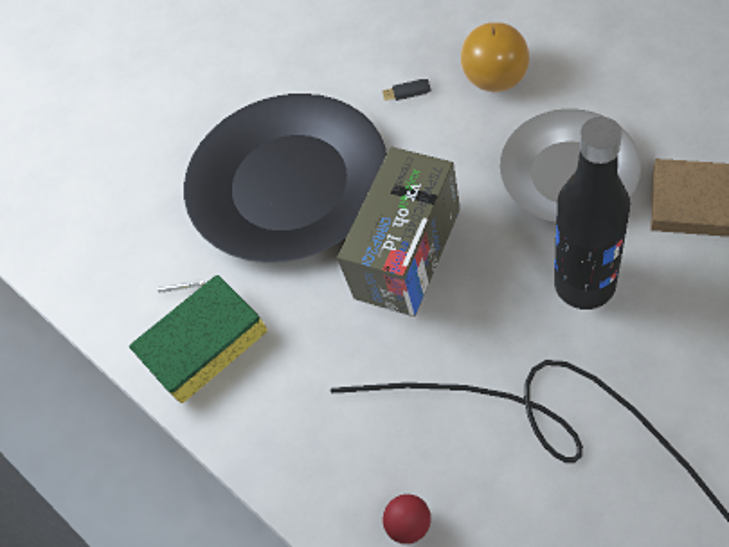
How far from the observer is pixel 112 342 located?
85.7cm

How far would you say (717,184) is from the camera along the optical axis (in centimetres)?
79.9

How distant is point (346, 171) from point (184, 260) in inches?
7.32

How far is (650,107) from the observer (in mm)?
882

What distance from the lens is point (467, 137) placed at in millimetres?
904

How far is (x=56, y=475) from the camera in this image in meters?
1.54

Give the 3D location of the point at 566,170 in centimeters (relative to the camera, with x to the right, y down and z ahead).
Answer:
(20.8, -10.8, 85.7)

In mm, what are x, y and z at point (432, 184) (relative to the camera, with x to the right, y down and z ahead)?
(64, -83, 782)

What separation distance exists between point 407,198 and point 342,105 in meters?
0.20

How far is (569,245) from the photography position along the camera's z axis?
697 mm

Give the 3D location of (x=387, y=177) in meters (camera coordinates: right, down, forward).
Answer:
(0.023, -0.090, 0.795)

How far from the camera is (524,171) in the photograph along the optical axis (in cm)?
86.1

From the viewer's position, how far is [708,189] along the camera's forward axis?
0.80 meters

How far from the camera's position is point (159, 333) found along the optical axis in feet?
2.67
